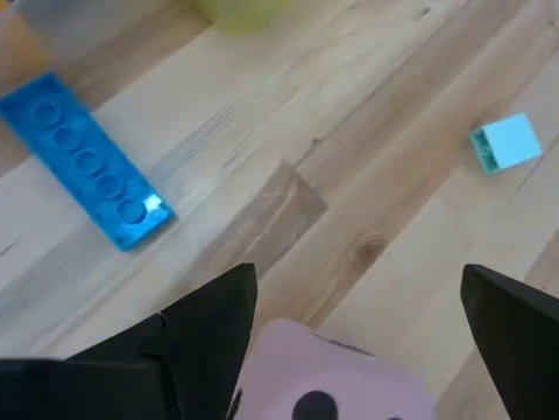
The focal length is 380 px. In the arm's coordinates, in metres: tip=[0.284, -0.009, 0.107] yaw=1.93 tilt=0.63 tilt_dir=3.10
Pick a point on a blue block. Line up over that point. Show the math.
Blue block: pixel (42, 110)
Where the gripper would land: (295, 289)
Offset right in the image ≈ -0.134 m
Offset up in the image ≈ 0.088 m
Image right, in the arm's axes = (cos(yaw), sin(yaw)) = (cos(1.93), sin(1.93)) = (-0.352, 0.936)
Image up, in the arm's axes = (-sin(yaw), cos(yaw)) = (-0.936, -0.352)
Move = offset right × image right + offset up × image up = -0.134 × (-0.352, 0.936) + 0.088 × (-0.936, -0.352) = (-0.035, -0.156) m
Goal = tip + move = (0.284, -0.009) + (-0.035, -0.156) = (0.249, -0.165) m
Length of the move = √((-0.035)² + (-0.156)²) = 0.160 m
Lined up before the move (within 0.02 m)? 0.160 ≥ 0.02, so no
